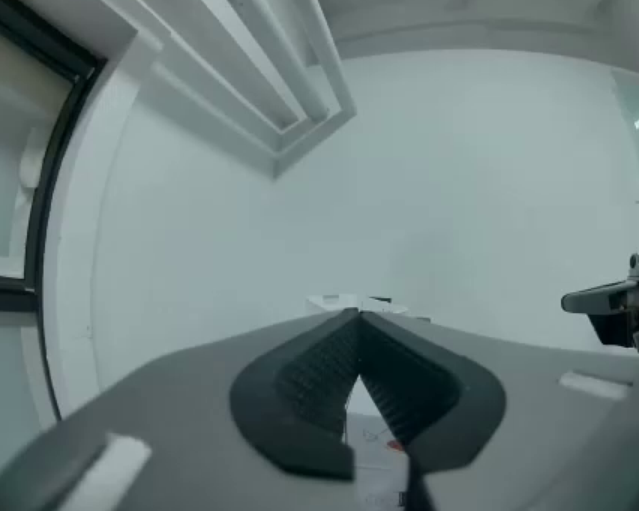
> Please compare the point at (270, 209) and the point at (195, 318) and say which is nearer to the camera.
The point at (195, 318)
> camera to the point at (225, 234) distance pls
Around 112.3cm
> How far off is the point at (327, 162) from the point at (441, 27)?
Around 157.0cm
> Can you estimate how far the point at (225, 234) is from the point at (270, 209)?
Around 40.7cm
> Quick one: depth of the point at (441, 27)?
Around 106.8cm
